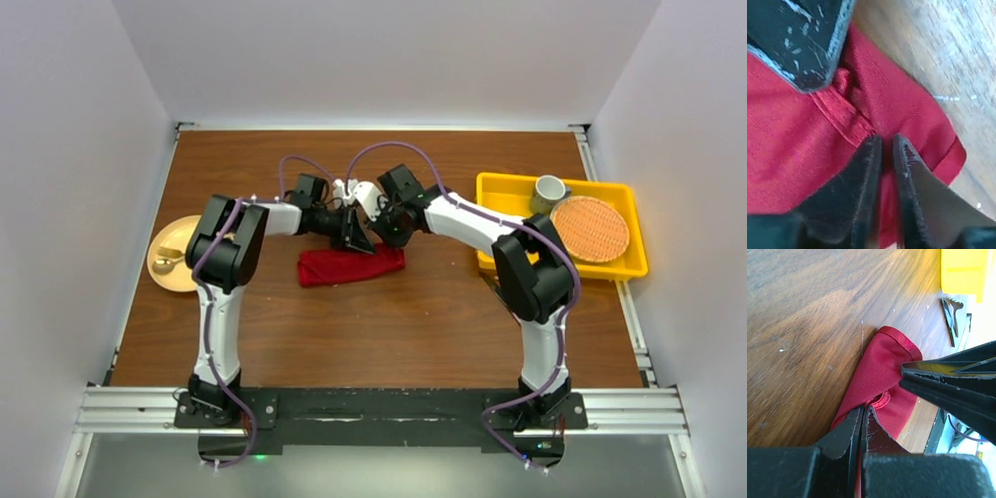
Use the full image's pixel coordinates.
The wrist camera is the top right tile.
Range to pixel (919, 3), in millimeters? 157
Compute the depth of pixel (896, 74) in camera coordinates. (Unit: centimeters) 16.2
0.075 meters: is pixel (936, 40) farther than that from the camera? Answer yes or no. Yes
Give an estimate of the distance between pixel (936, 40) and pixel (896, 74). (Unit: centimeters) 2.1
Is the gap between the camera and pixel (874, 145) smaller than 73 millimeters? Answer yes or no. No
